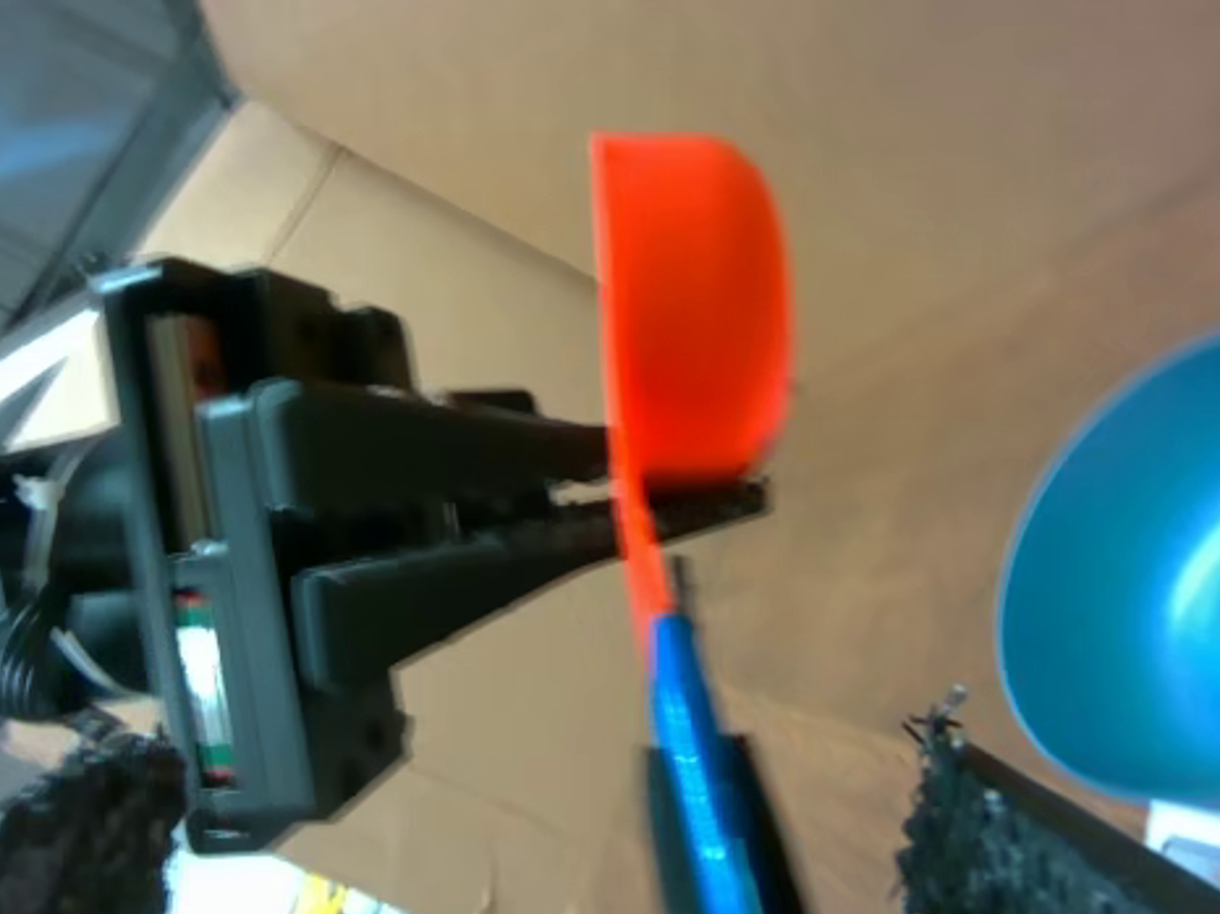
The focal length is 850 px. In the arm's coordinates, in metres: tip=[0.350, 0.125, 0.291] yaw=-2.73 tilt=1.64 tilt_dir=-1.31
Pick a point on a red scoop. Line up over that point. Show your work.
Red scoop: pixel (695, 289)
Spot straight below the gripper: right of the picture
Offset right in the picture ≈ 0.055 m (measured parallel to the ground, though from here the point appears left of the landing spot)
Offset up in the picture ≈ 0.047 m
Picture right, in the arm's axes = (cos(yaw), sin(yaw)) = (cos(-2.73), sin(-2.73)) = (-0.916, -0.400)
Picture up, in the arm's axes = (-sin(yaw), cos(yaw)) = (0.400, -0.916)
Move = offset right × picture right + offset up × picture up = 0.055 × (-0.916, -0.400) + 0.047 × (0.400, -0.916) = (-0.032, -0.065) m
Target = tip + move = (0.350, 0.125) + (-0.032, -0.065) = (0.318, 0.060) m
Distance to move = √((-0.032)² + (-0.065)²) = 0.072 m
Already lined up (within 0.02 m)? 0.072 ≥ 0.02, so no
